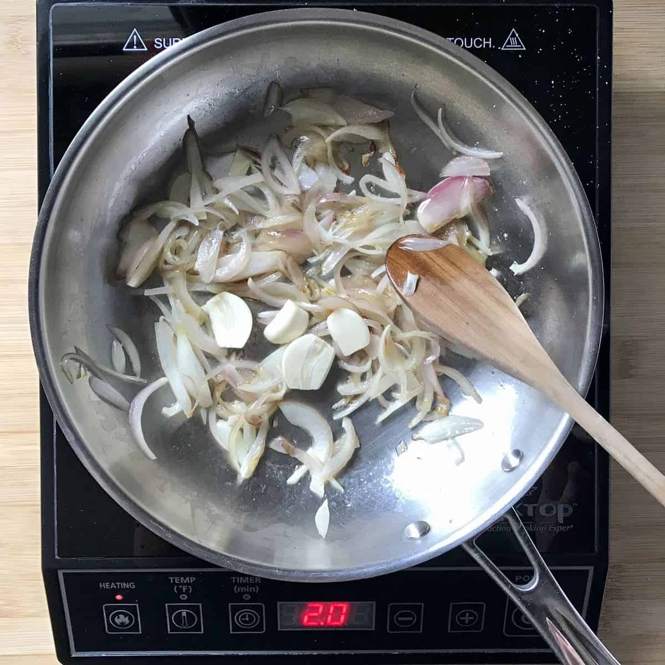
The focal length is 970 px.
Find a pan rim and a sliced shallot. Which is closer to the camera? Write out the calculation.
Pan rim: at (184, 52), depth: about 45.5 cm
Sliced shallot: at (139, 412), depth: about 50.6 cm
Depths: 45.5 < 50.6
Closer: pan rim
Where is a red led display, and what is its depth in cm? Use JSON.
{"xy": [326, 615], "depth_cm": 50.2}
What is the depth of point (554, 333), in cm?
49.5
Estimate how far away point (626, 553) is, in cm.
52.8
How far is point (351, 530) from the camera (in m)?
0.504
